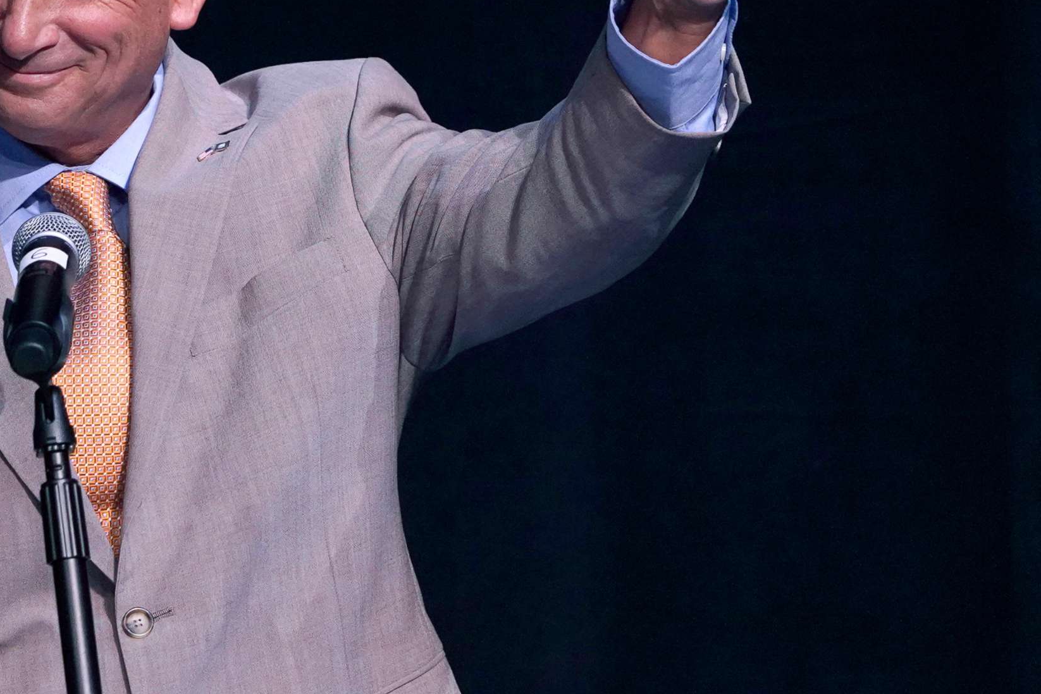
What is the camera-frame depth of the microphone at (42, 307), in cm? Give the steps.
Edges: (60, 212), (22, 376)
True size parallel to the image plane ≈ 11.2 cm
Size in the image = √((60 − 22)² + (376 − 212)²) = 168 px
Focal length ≈ 18240 px
Distance = focal length × true size ÷ size in the image = 18240 × 11.2 ÷ 168 = 1216.0 cm
